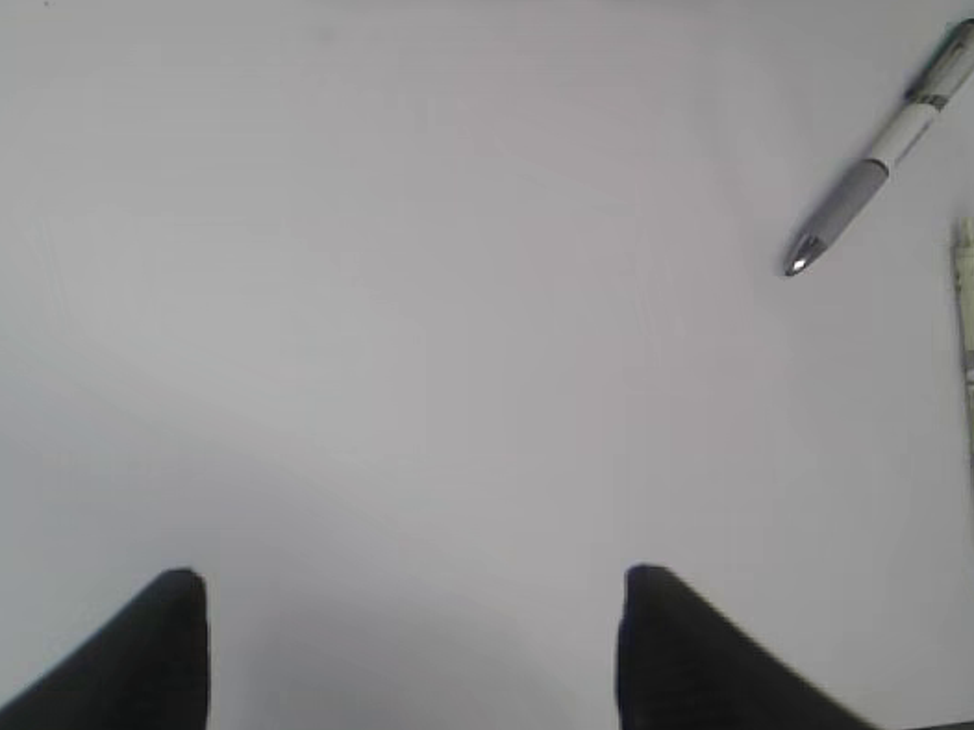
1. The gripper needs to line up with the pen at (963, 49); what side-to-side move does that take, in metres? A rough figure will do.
0.21 metres to the right
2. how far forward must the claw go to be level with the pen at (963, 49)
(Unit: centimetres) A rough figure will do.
27 centimetres
